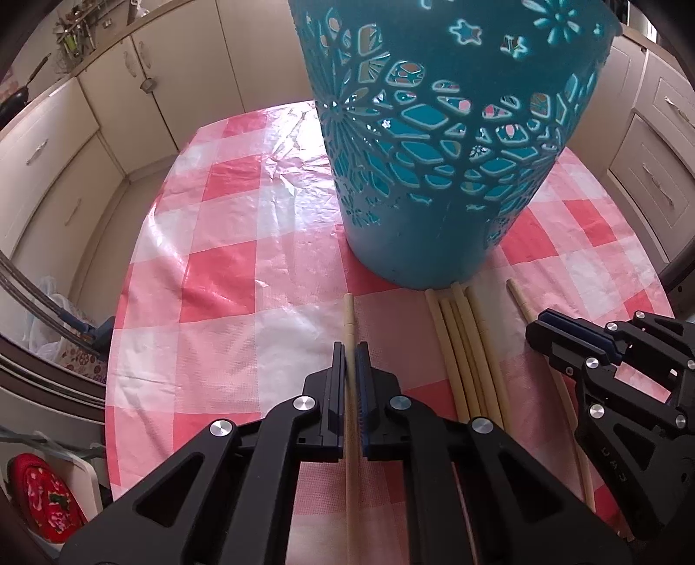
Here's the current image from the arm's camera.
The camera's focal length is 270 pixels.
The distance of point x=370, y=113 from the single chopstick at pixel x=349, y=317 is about 0.102 m.
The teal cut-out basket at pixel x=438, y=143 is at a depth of 0.064 m.
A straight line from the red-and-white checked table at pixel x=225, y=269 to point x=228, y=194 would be 0.078 m long.
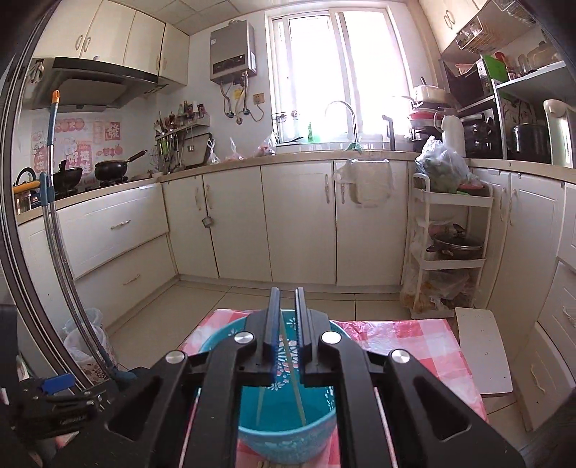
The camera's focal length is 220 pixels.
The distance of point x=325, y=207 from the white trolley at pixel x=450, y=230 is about 0.647 m.
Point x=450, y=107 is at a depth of 0.912 m.
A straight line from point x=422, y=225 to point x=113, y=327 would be 1.655 m long.
